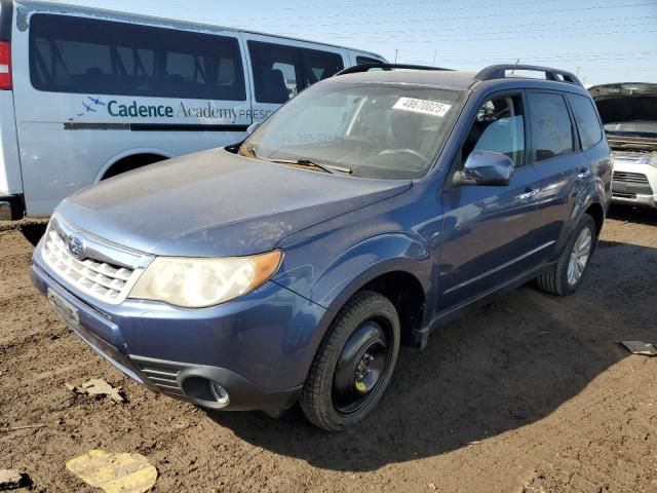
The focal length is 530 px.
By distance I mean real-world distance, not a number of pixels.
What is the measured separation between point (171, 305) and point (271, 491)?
928 mm

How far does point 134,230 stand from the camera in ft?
7.45

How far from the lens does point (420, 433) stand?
2734mm

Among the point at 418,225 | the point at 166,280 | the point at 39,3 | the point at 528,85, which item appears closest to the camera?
the point at 166,280

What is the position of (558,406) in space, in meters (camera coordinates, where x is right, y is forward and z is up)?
(1.34, 3.06, -0.93)

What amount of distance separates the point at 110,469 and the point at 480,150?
8.35 feet

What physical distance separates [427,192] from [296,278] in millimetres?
1022

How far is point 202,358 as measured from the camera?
81.6 inches

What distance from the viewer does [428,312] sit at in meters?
2.94

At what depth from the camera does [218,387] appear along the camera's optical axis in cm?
221

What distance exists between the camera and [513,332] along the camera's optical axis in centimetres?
401

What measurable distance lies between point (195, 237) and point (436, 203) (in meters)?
1.33

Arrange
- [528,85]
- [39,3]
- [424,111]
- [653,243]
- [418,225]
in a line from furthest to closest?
[653,243]
[39,3]
[528,85]
[424,111]
[418,225]

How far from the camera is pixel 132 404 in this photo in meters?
2.80

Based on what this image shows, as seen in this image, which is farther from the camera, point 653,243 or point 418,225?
point 653,243

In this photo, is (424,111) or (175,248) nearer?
(175,248)

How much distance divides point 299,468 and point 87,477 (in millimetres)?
916

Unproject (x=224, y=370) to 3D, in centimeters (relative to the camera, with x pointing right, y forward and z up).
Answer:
(-41, 208, -49)

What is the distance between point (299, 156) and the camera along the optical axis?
3.27 metres

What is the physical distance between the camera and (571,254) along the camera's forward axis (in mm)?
4621

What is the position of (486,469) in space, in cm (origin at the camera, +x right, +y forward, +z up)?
(75, 249, -106)

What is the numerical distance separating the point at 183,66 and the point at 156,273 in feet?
13.2

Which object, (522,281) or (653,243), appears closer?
(522,281)
